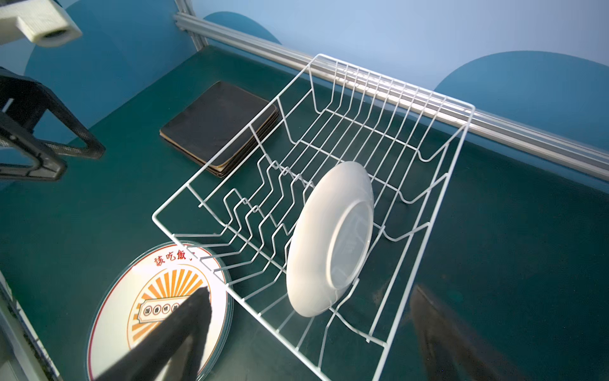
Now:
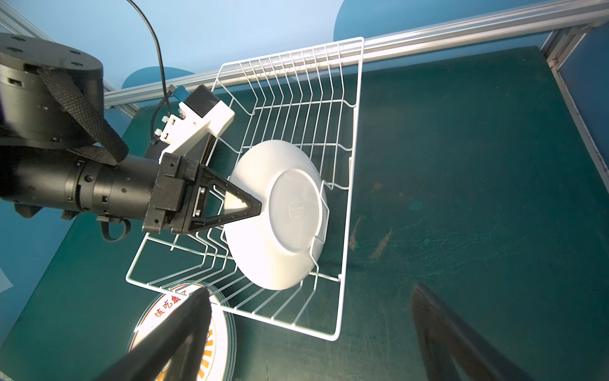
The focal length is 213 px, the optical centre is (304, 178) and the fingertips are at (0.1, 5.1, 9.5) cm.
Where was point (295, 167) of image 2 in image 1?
[368, 202]
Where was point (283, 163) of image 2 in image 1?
[362, 193]
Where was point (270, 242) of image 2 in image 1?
[324, 268]
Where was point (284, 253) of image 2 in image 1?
[328, 284]
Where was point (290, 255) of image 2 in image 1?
[331, 287]
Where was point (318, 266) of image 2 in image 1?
[340, 305]
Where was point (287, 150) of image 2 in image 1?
[366, 181]
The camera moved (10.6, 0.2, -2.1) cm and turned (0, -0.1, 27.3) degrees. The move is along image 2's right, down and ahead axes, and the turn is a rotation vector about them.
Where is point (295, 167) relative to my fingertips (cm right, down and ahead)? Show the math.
Same point in image 1: (368, 202)
Lens distortion: small
With the camera's turn undone = (368, 202) rotated by (0, 0.1, -27.3) degrees = (372, 170)
Shift in x = 372 − 295 = 77 px
Pixels from centre = 372 − 304 = 68 px
Depth = (focal length × move right − pixels from centre × move ahead) / shift = (213 × 10.6 − 68 × (-2.1)) / 77 = (2257.8 − (-142.8)) / 77 = 2400.6 / 77 = 31.2 cm
Right of the camera = (x − centre x) × depth / focal length = (295 − 304) × 31.2 / 213 = -1.3 cm
Down from the camera = (y − centre y) × depth / focal length = (167 − 178) × 31.2 / 213 = -1.6 cm
From the fingertips = (right, down, depth) − fingertips = (-1.3, -1.6, 31.2) − (0.1, 5.1, 9.5) = (-1.4, -6.7, 21.7) cm
Between the fingers? no
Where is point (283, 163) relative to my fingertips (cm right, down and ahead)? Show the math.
Same point in image 1: (362, 193)
Lens distortion: small
With the camera's turn undone = (362, 193) rotated by (0, 0.1, -27.3) degrees = (363, 165)
Shift in x = 363 − 283 = 80 px
Pixels from centre = 363 − 304 = 59 px
Depth = (focal length × move right − pixels from centre × move ahead) / shift = (213 × 10.6 − 59 × (-2.1)) / 80 = (2257.8 − (-123.9)) / 80 = 2381.7 / 80 = 29.8 cm
Right of the camera = (x − centre x) × depth / focal length = (283 − 304) × 29.8 / 213 = -2.9 cm
Down from the camera = (y − centre y) × depth / focal length = (163 − 178) × 29.8 / 213 = -2.1 cm
From the fingertips = (right, down, depth) − fingertips = (-2.9, -2.1, 29.8) − (0.1, 5.1, 9.5) = (-3.0, -7.2, 20.3) cm
Between the fingers? no
